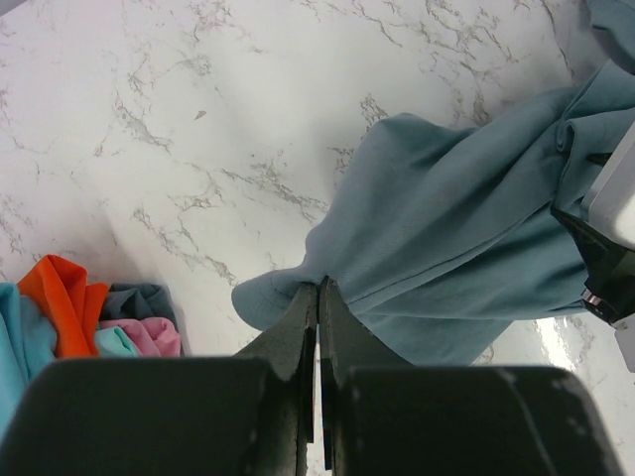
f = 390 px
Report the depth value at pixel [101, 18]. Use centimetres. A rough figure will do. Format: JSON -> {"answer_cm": 36}
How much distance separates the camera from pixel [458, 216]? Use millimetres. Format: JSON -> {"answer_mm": 230}
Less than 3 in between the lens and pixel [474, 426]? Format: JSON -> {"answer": true}
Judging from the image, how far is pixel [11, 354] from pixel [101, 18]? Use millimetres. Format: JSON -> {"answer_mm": 302}
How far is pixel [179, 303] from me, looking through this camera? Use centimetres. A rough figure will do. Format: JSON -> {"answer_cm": 37}
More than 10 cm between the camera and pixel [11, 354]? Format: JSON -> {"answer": true}
